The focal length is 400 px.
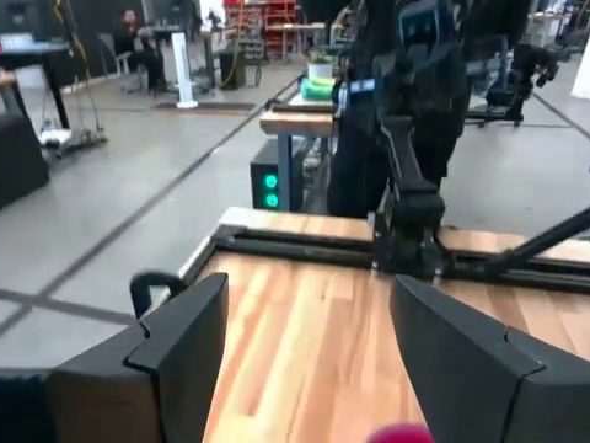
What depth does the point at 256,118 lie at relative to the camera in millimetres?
4967

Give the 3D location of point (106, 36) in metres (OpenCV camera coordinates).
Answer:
(-2.366, -2.319, 4.883)

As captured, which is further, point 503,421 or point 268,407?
point 268,407

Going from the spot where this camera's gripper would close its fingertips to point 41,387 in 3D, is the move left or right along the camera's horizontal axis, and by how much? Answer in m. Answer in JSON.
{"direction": "left", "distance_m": 0.029}

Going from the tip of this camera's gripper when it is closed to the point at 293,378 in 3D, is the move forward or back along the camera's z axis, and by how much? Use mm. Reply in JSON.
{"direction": "forward", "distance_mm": 418}

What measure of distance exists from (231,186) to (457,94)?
279.3 cm

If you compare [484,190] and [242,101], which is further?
[242,101]

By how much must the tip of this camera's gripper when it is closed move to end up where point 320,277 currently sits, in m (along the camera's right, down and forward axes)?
(0.039, 0.081, 0.613)

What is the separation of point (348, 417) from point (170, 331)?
0.469 m

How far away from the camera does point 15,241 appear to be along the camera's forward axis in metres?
2.501

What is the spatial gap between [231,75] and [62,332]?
4.771 metres

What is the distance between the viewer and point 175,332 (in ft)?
0.228

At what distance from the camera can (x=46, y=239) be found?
2.530 meters

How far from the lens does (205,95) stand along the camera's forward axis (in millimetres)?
5908

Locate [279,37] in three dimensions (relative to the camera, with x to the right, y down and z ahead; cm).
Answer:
(-23.2, -270.4, 585.5)

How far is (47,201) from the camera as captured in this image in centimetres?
300.9

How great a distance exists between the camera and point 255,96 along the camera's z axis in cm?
574.1

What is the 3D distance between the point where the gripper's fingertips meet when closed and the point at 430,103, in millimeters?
487

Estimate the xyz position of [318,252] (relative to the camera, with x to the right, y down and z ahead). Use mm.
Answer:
(45, 60, 766)

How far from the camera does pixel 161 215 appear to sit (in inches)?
109.89

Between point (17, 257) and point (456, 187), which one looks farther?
point (456, 187)

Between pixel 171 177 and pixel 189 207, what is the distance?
2.086 ft

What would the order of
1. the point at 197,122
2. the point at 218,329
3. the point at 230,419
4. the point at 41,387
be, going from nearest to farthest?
the point at 41,387 < the point at 218,329 < the point at 230,419 < the point at 197,122

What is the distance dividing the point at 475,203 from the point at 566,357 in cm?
303.0

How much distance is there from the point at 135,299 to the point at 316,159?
1.938 meters

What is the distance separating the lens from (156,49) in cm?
542.5

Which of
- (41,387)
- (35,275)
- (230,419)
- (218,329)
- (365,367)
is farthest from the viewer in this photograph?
(35,275)
